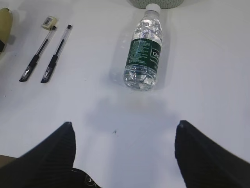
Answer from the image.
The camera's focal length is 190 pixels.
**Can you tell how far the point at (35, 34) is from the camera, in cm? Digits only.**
46.6

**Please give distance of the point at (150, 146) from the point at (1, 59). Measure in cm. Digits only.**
39.5

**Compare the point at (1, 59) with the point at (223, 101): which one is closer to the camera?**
point at (223, 101)

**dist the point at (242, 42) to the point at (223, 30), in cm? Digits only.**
4.5

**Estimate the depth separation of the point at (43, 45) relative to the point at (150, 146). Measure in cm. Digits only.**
10.4

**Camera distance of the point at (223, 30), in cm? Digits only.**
39.4

